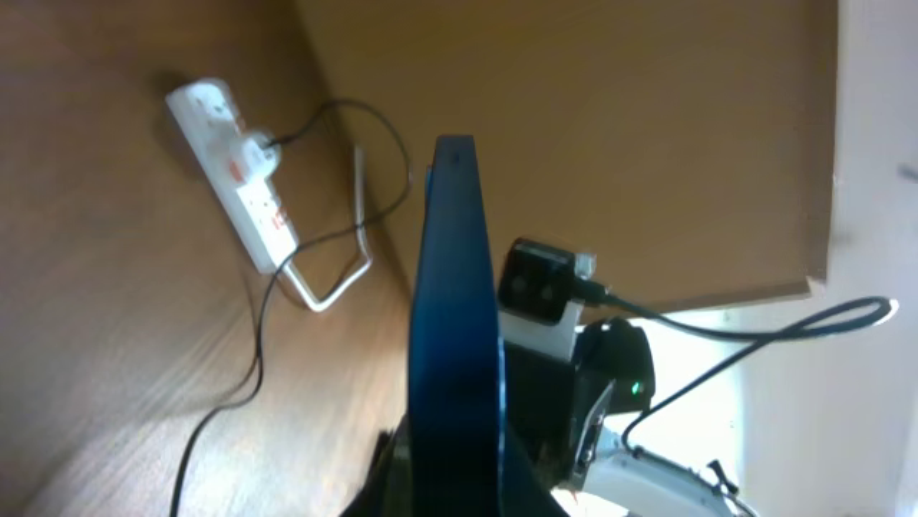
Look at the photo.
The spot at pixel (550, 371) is 0.313 meters above the table.
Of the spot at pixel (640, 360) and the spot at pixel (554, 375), the spot at pixel (554, 375) is lower.
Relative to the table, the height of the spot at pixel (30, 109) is 0.000 meters.
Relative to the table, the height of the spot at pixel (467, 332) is 0.320 meters.
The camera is 0.336 meters above the table.
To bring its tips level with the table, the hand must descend 0.307 meters.
